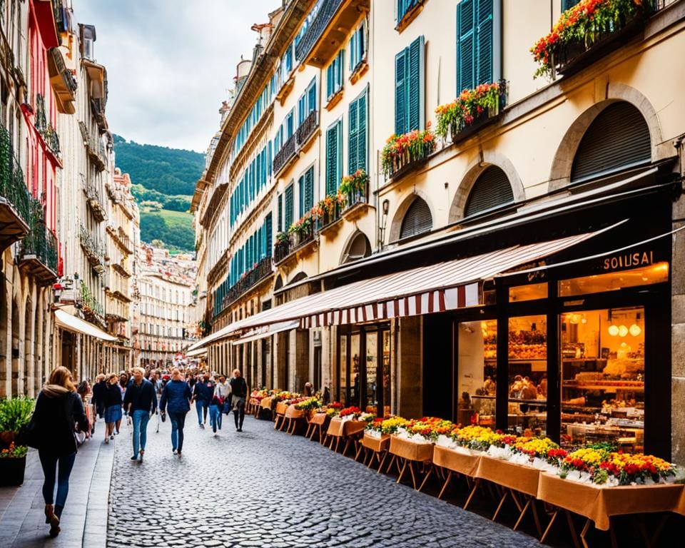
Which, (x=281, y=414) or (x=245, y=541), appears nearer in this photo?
(x=245, y=541)

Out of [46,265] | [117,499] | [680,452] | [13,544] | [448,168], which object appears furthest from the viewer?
[46,265]

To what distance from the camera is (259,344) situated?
120ft

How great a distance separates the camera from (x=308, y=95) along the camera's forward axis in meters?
27.2

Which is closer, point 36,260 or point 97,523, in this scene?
point 97,523

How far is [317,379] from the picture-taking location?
26109mm

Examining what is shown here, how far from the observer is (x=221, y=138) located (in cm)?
5062

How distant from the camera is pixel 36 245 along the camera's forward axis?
18.8 meters

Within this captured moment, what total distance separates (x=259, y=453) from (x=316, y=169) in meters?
11.7

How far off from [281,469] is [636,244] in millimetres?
7295

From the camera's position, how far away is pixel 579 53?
11156 mm

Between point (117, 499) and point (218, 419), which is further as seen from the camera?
point (218, 419)

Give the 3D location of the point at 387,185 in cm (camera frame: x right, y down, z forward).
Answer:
(103, -201, 1897)

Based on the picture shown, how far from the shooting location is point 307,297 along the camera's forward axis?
21656mm

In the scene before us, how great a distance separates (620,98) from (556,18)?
6.87 ft

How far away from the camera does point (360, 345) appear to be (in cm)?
2131

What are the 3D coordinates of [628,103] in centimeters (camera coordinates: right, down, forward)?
(372, -221, 1083)

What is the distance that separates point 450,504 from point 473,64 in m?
7.64

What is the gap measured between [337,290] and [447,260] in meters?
4.84

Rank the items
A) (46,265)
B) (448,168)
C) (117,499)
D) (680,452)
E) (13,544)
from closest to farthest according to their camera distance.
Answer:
(13,544) < (680,452) < (117,499) < (448,168) < (46,265)

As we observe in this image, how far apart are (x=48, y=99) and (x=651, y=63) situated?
18.5 m

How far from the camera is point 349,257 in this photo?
22328 mm

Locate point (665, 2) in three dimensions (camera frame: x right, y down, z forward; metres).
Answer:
(3.76, -3.16, 9.70)
